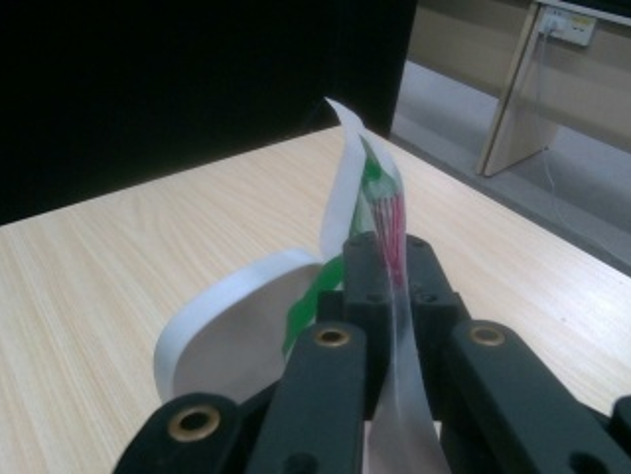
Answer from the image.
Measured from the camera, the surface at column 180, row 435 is 5.5 cm away.
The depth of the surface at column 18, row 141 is 72.5 cm.
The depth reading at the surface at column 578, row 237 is 160.8 cm.
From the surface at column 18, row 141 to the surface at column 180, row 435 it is 83.5 cm.
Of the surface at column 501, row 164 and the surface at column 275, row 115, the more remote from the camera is the surface at column 501, row 164.
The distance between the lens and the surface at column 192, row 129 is 94.0 cm.
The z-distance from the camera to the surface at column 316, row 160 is 55.9 cm.
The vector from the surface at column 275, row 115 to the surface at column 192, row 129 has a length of 23.5 cm.
